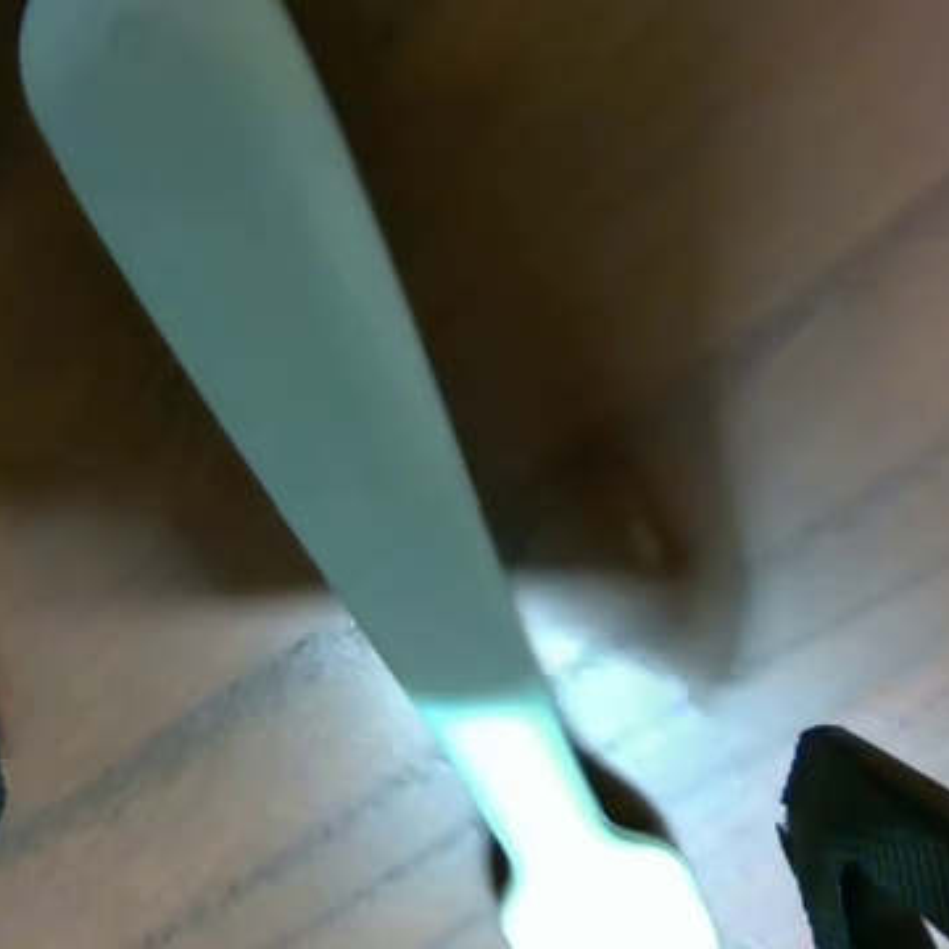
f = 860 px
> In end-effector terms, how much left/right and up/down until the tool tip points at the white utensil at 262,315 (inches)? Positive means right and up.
[-0.4, 2.0]
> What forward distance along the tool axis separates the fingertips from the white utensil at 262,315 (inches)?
0.2
